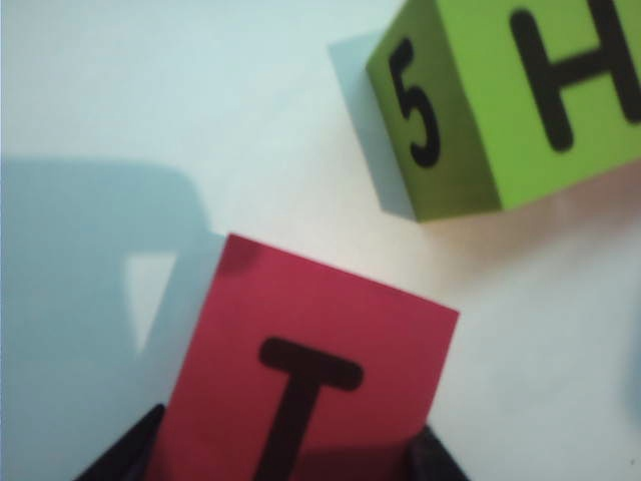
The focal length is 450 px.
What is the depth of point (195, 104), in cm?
13.2
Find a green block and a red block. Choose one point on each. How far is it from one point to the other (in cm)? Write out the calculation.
Green block: at (511, 97), depth ≈ 9.5 cm
Red block: at (307, 381), depth ≈ 8.7 cm
Gap in the image plane ≈ 7.1 cm
Depth gap = 9.5 - 8.7 = 0.8 cm
Straight-line distance = √(gap in the image plane² + depth gap²) = √(7.1² + 0.8²) = 7.1 cm
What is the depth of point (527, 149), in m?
0.096
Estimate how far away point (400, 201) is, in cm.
14.3
